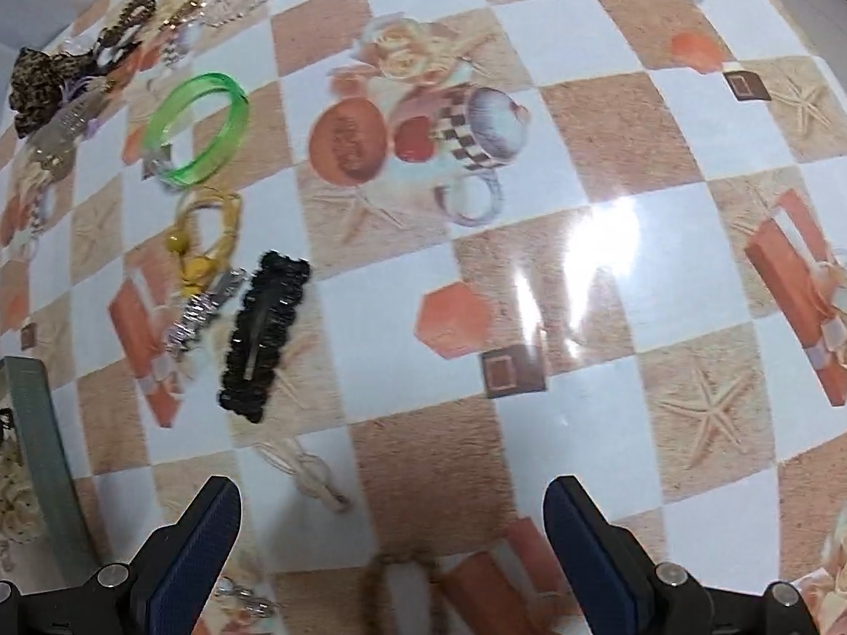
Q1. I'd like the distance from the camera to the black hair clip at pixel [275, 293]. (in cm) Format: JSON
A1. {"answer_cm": 20.2}

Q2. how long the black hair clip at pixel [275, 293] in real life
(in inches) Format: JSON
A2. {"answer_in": 3.1}

